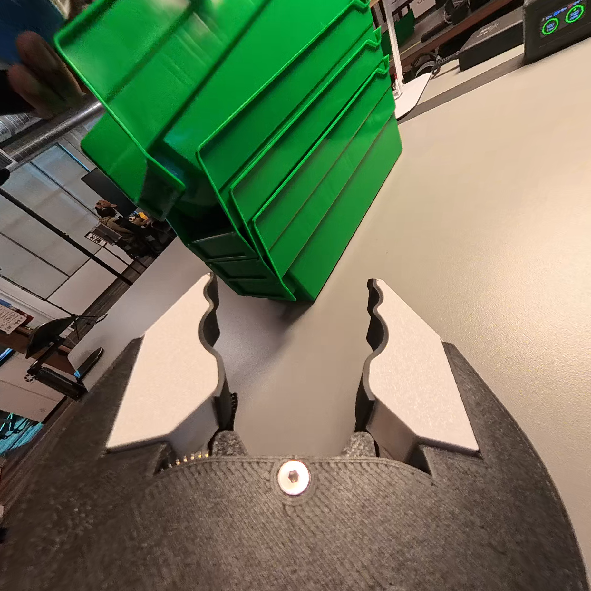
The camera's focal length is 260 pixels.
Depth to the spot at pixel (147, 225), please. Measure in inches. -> 148.2 in
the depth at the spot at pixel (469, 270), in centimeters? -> 18.1 cm
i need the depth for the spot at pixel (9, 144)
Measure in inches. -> 182.7 in
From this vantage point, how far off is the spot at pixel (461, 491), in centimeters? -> 5.2 cm
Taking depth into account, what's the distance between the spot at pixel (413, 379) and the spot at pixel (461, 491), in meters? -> 0.028 m
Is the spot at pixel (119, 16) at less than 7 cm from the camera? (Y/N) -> N
